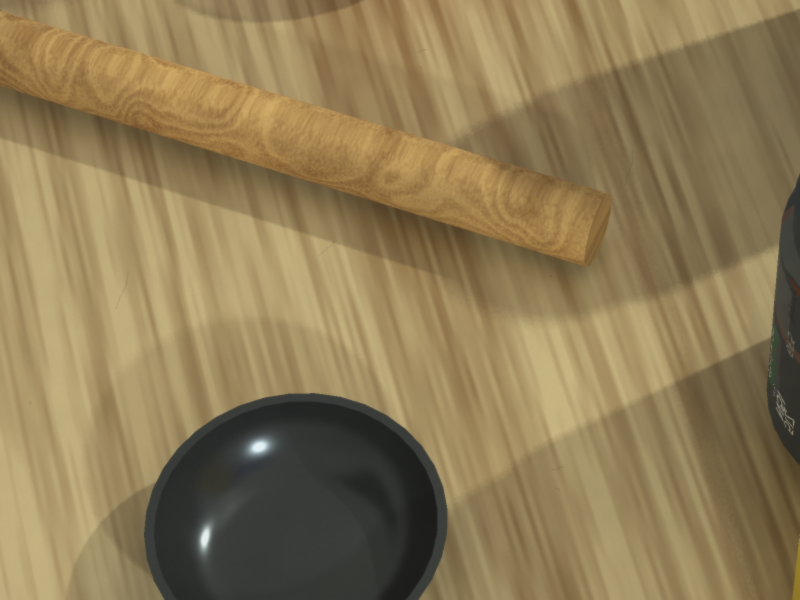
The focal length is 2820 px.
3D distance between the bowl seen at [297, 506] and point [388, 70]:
17.6cm
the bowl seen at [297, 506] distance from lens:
87.5cm
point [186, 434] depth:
89.7cm
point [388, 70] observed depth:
97.3cm
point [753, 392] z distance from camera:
89.2cm
